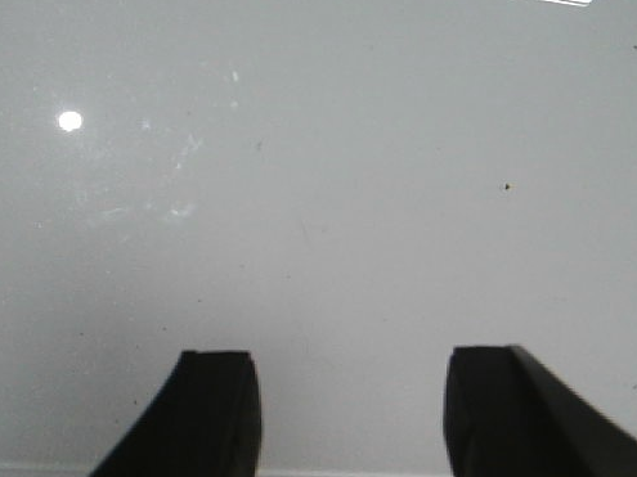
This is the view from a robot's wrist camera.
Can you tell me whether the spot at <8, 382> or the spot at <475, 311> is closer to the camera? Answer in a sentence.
The spot at <8, 382> is nearer.
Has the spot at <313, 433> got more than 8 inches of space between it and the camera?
yes
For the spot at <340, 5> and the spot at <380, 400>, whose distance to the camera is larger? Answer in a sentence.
The spot at <340, 5> is deeper.
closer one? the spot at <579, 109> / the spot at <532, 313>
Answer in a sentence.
It's the spot at <532, 313>.
